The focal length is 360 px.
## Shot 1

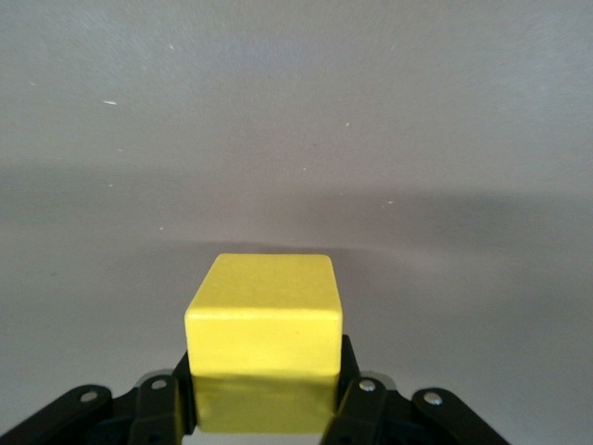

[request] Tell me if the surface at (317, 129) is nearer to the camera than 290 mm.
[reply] yes
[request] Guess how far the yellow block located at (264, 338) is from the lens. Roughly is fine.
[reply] 110 mm
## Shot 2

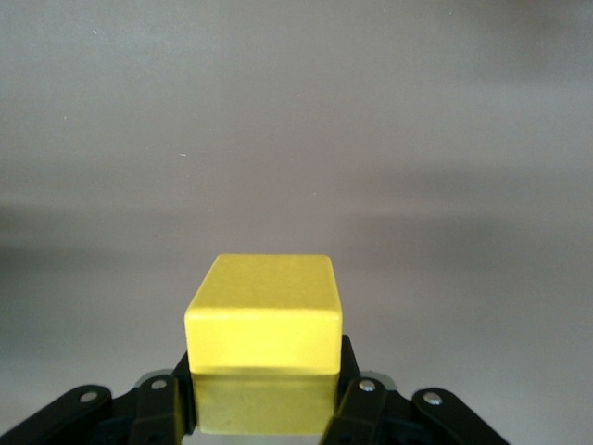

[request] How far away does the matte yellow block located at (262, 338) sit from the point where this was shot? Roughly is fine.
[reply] 109 mm
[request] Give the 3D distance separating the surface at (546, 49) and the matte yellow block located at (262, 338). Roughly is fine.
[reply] 416 mm
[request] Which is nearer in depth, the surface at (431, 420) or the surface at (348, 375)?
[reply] the surface at (431, 420)
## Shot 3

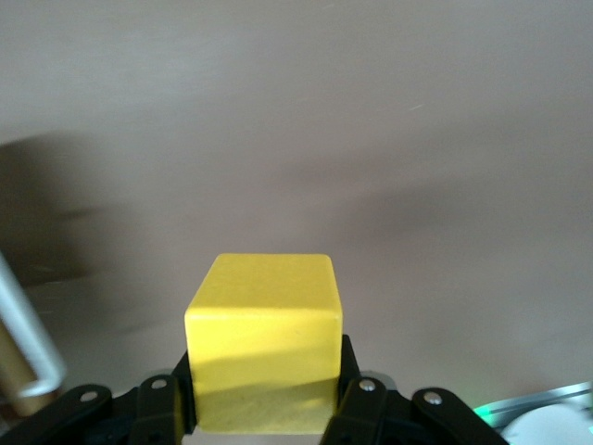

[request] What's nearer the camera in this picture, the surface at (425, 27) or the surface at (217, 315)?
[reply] the surface at (217, 315)
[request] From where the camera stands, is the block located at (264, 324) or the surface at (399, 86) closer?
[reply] the block located at (264, 324)
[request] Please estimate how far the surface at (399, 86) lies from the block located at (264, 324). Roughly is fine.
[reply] 369 mm
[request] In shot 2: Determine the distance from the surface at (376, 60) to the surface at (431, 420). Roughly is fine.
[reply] 347 mm
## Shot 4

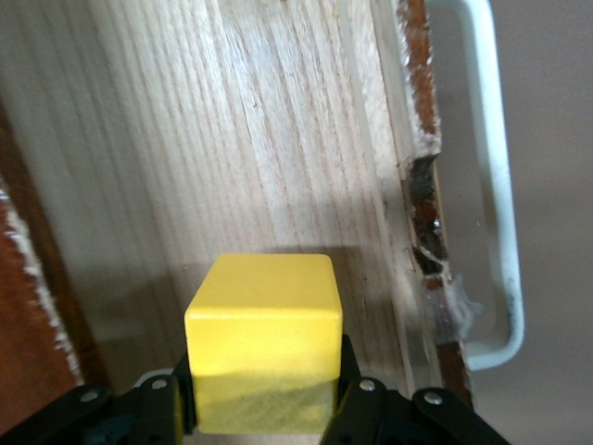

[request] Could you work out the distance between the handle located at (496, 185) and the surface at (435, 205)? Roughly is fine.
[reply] 31 mm
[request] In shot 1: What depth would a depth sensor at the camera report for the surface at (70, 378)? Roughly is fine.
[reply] 233 mm
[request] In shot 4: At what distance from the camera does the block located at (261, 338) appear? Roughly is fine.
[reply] 109 mm
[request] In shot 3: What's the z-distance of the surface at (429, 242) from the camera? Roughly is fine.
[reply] 467 mm
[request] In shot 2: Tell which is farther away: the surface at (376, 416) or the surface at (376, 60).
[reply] the surface at (376, 60)
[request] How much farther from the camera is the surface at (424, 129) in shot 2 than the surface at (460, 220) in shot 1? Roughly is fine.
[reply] 192 mm
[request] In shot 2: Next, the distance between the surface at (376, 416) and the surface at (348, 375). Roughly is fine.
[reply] 26 mm
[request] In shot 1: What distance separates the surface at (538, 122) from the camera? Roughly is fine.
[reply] 179 mm
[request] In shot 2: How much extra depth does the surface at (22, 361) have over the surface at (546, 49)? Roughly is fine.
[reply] 145 mm
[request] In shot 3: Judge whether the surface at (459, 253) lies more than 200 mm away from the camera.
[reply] yes
